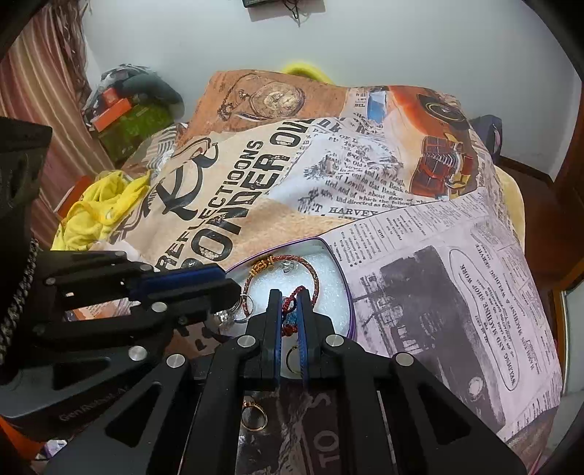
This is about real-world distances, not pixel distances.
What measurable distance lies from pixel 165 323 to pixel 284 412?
0.306 feet

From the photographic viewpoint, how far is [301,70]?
39.20 inches

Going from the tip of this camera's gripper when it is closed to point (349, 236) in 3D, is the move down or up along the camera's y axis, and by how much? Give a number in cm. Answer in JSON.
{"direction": "up", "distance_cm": 4.1}

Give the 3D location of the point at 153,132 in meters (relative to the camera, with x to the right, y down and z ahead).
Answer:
(-0.934, -0.781, 1.279)

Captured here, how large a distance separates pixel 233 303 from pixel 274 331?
0.136 feet

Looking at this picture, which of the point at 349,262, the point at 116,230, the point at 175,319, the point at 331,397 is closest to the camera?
the point at 175,319

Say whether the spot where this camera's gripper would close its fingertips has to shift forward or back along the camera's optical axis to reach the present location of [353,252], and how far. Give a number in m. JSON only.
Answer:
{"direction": "forward", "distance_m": 0.053}

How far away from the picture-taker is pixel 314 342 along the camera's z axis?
0.250 feet

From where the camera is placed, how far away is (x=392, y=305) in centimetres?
14.3

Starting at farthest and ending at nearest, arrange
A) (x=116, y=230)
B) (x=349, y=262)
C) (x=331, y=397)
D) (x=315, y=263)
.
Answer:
1. (x=116, y=230)
2. (x=349, y=262)
3. (x=315, y=263)
4. (x=331, y=397)

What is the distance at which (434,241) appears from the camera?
0.165 meters

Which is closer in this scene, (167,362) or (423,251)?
(167,362)

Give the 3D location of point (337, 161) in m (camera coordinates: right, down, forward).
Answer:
(0.060, -0.092, 0.243)

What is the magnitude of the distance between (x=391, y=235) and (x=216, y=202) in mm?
190

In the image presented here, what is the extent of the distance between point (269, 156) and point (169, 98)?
5.078 feet

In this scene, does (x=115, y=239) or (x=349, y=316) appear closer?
(x=349, y=316)

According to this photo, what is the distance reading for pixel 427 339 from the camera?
0.119m

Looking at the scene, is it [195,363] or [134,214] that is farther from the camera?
[134,214]

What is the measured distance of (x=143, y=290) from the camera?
97mm

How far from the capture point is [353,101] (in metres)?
0.510

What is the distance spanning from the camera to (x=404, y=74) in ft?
2.788

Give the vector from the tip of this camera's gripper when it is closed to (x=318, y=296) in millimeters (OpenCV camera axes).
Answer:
(20, -2, 9)

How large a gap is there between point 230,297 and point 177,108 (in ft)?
5.908

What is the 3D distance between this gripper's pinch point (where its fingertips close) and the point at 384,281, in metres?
0.080

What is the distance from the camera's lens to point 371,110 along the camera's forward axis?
0.468 meters

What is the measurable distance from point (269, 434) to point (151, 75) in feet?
5.946

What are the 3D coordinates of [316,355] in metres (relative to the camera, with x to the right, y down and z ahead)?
(0.011, 0.039, 0.071)
